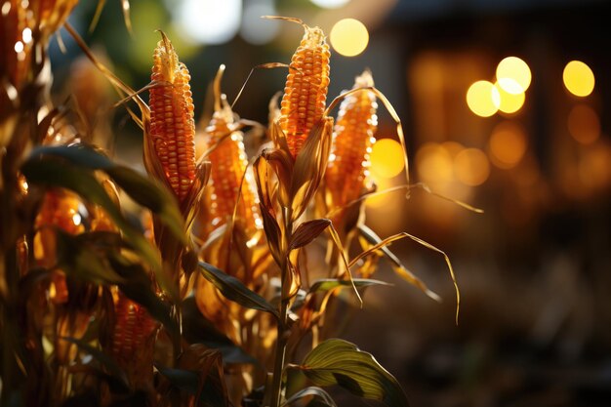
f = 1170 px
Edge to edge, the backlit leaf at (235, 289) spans 0.021 m.
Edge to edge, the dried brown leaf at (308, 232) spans 0.020 m.
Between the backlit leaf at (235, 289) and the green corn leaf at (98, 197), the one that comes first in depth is the green corn leaf.
